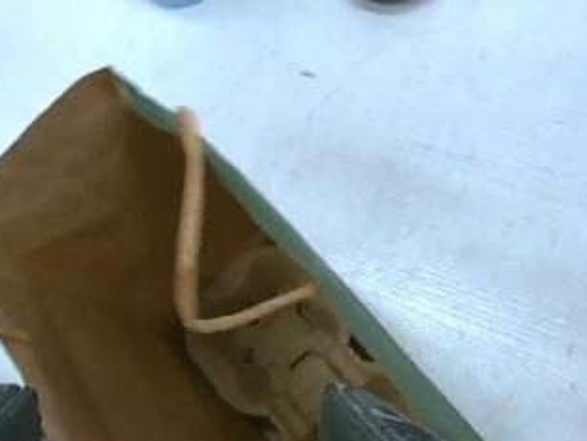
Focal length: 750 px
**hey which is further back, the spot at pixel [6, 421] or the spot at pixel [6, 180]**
the spot at pixel [6, 180]

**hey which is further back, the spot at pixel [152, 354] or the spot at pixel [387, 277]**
the spot at pixel [387, 277]

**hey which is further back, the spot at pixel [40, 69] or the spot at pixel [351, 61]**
the spot at pixel [40, 69]

